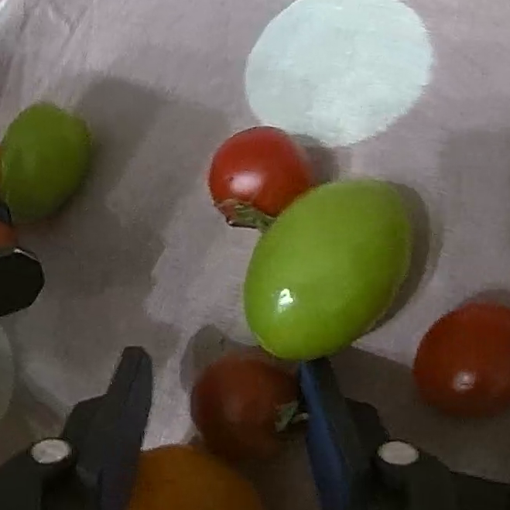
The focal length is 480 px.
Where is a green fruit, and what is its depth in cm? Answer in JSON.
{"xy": [327, 270], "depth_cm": 10.0}
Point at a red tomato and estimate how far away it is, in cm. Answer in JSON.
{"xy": [246, 399], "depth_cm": 11.0}
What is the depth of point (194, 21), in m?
0.186
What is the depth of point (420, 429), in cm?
11.0
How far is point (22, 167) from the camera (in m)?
0.156
